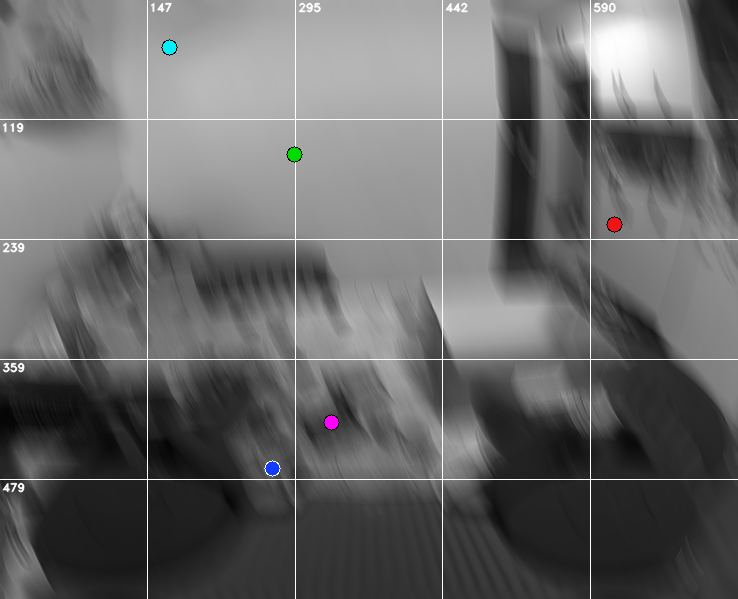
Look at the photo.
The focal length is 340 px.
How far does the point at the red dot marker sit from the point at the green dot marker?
209.4 centimetres

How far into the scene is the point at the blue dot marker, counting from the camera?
37.9 centimetres

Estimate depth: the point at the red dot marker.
187.8 centimetres

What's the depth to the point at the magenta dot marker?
43.3 centimetres

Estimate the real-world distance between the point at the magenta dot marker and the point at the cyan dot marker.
154.2 centimetres

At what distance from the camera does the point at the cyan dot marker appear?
94.6 centimetres

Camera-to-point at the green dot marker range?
122.5 centimetres

